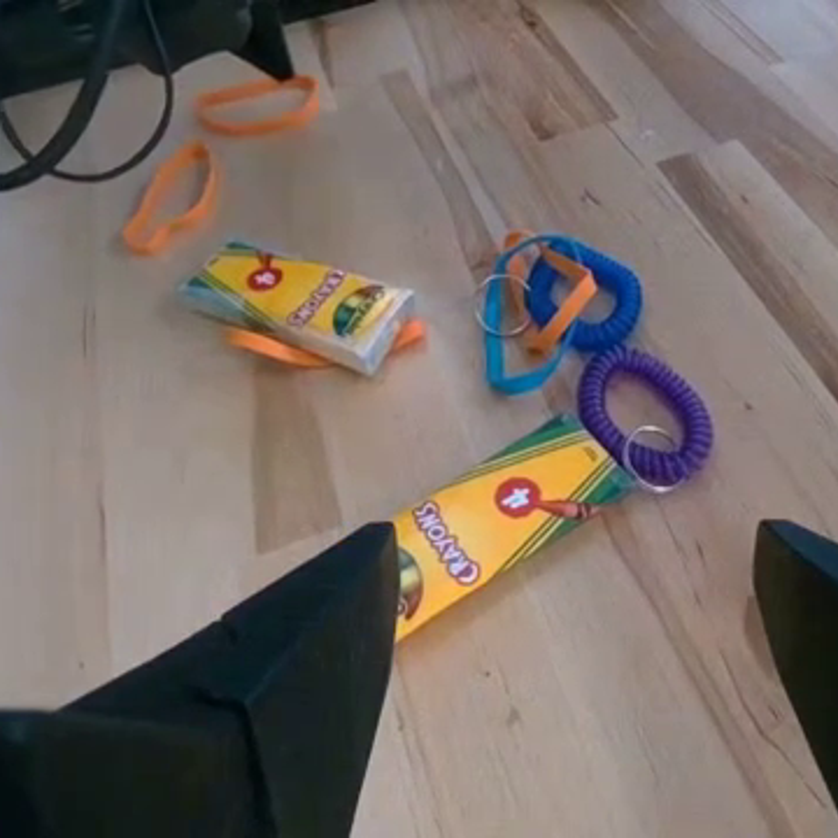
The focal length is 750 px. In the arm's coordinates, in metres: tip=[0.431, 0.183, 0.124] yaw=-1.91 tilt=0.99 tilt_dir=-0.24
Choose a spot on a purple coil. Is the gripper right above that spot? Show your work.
Purple coil: at (662, 466)
Going straight down, the gripper lands at: (629, 747)
Error right in the picture ≈ 0.018 m
Error up in the picture ≈ 0.089 m
Picture right, in the arm's axes = (cos(yaw), sin(yaw)) = (cos(-1.91), sin(-1.91)) = (-0.333, -0.943)
Picture up, in the arm's axes = (-sin(yaw), cos(yaw)) = (0.943, -0.333)
Move = error right × picture right + error up × picture up = 0.018 × (-0.333, -0.943) + 0.089 × (0.943, -0.333) = (0.078, -0.047) m
Goal = tip + move = (0.431, 0.183) + (0.078, -0.047) = (0.509, 0.136) m
Distance to move = √(0.078² + (-0.047)²) = 0.091 m
Lined up (within 0.02 m)? 0.091 ≥ 0.02, so no
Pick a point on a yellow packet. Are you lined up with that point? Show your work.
Yellow packet: at (483, 524)
Going straight down, the gripper lands at: (629, 747)
Error right in the picture ≈ -0.041 m
Error up in the picture ≈ 0.066 m
Picture right, in the arm's axes = (cos(yaw), sin(yaw)) = (cos(-1.91), sin(-1.91)) = (-0.333, -0.943)
Picture up, in the arm's axes = (-sin(yaw), cos(yaw)) = (0.943, -0.333)
Move = error right × picture right + error up × picture up = -0.041 × (-0.333, -0.943) + 0.066 × (0.943, -0.333) = (0.076, 0.017) m
Goal = tip + move = (0.431, 0.183) + (0.076, 0.017) = (0.507, 0.200) m
Distance to move = √(0.076² + 0.017²) = 0.078 m
Lined up (within 0.02 m)? 0.078 ≥ 0.02, so no
